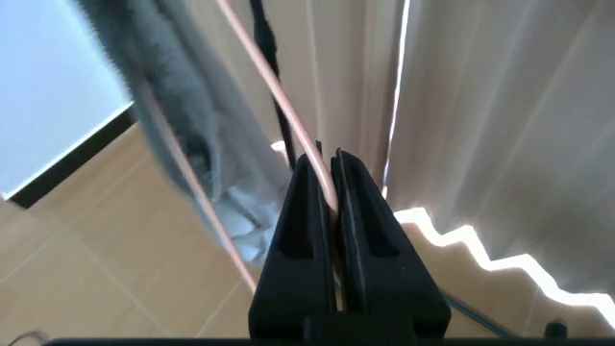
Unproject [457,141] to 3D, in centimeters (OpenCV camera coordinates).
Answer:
(33.0, -6.7, 67.5)

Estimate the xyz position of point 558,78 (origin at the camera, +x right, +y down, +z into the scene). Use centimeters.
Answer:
(38.5, -14.4, 46.9)

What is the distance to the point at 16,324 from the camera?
1.151 meters

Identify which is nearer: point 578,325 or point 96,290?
point 578,325

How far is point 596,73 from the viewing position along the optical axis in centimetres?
44.0

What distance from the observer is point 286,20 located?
63.3 centimetres

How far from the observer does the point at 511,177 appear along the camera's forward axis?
2.246 ft

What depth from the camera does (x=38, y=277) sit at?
1.248m

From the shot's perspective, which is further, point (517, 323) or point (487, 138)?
point (517, 323)

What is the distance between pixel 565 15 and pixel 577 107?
0.164 metres

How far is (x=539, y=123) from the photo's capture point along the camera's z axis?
546 millimetres

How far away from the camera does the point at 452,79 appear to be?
0.563 metres

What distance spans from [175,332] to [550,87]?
1220mm

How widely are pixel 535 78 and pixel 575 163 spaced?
21.8 centimetres

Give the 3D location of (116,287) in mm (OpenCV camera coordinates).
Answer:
(-725, 442, 1178)

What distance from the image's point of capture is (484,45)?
483 mm

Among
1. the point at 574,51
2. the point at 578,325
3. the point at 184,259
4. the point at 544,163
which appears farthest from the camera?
the point at 184,259

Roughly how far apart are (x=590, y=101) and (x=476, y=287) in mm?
638

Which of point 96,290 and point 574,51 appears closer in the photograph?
point 574,51

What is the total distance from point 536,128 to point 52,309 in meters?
1.629

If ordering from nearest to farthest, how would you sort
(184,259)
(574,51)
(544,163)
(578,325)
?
(574,51), (544,163), (578,325), (184,259)

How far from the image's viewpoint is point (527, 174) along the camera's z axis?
65.6 centimetres

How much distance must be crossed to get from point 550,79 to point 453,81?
0.143m
